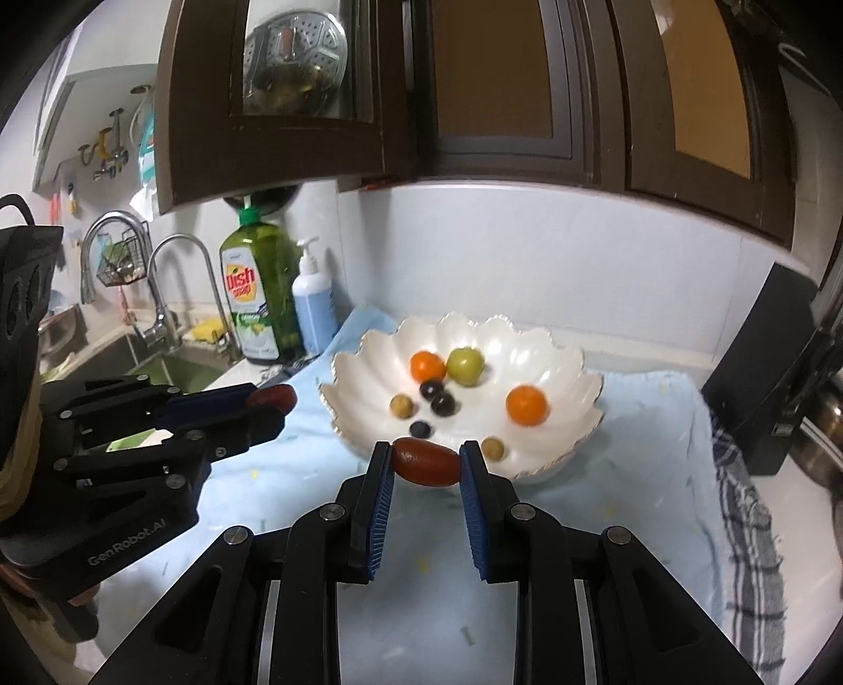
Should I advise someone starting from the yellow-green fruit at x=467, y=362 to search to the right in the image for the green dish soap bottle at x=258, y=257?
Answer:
No.
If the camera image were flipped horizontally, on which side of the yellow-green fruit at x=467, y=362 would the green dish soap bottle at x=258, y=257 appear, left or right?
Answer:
Right.
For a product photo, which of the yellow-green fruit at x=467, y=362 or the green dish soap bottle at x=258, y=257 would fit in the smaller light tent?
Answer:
The yellow-green fruit.
